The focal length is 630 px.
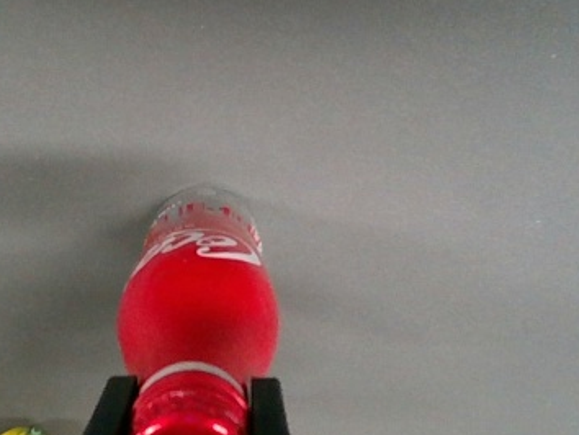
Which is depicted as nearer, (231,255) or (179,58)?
(231,255)

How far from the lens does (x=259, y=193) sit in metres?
0.297

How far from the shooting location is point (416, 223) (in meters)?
0.313

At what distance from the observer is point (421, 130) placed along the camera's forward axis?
0.993 ft

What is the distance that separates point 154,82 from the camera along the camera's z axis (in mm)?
278

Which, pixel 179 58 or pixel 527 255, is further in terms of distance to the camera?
pixel 527 255

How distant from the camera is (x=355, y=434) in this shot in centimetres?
33.4

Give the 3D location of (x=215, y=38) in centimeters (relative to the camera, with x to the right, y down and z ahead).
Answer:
(-3.3, -8.0, 27.7)

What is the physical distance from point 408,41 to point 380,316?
0.133 metres

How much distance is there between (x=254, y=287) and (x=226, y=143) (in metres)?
0.121

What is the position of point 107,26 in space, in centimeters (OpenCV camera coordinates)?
(-8.0, -8.4, 26.9)

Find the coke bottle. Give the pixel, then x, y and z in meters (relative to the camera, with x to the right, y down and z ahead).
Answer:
[197, 324], at (-0.024, 0.028, 0.164)

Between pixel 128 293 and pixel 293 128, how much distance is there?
13.6 cm

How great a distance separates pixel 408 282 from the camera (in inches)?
12.57

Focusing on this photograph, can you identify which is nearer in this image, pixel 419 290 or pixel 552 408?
pixel 419 290

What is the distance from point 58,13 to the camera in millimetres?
264

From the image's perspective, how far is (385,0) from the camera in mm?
286

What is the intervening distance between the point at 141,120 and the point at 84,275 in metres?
0.079
